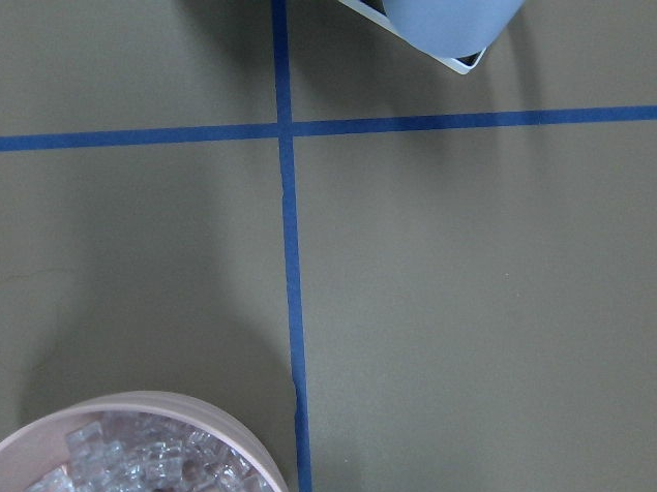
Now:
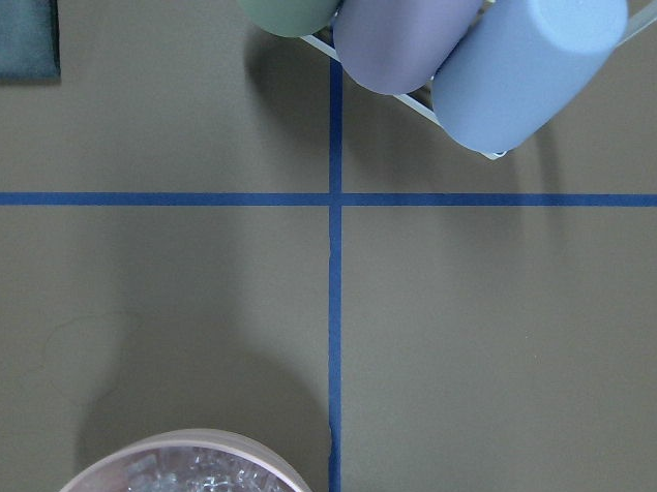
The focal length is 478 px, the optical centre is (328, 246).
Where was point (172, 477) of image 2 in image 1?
[117, 443]
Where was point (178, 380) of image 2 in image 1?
[123, 341]
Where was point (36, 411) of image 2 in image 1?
out of view
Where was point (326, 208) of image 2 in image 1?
[275, 140]
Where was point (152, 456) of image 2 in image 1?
[96, 423]
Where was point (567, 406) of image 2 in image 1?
[554, 348]
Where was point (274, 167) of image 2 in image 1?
[213, 96]
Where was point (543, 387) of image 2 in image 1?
[527, 328]
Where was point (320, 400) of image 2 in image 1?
[281, 354]
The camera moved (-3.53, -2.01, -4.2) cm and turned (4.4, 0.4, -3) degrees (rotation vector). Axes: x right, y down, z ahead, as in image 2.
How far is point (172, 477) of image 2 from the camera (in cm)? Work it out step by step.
Match in image 1: (117, 443)
Lens distortion: small
Without the rotation = (117, 443) rotated by (-4.4, -0.4, 3) degrees = (94, 476)
Disparity in x = 94 - 172 = -78 px
Pixels from centre = 94 - 328 = -234 px
Depth = (focal length * move right - pixels from centre * move ahead) / disparity = (478 * (-3.53) - (-234) * (-4.2)) / (-78) = (-1687.34 - 982.8) / (-78) = -2670.14 / (-78) = 34.2 cm
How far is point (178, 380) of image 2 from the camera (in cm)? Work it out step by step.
Match in image 1: (123, 341)
Lens distortion: small
Without the rotation = (123, 341) rotated by (-4.4, -0.4, 3) degrees = (110, 369)
Disparity in x = 110 - 178 = -68 px
Pixels from centre = 110 - 328 = -218 px
Depth = (focal length * move right - pixels from centre * move ahead) / disparity = (478 * (-3.53) - (-218) * (-4.2)) / (-68) = (-1687.34 - 915.6) / (-68) = -2602.94 / (-68) = 38.3 cm
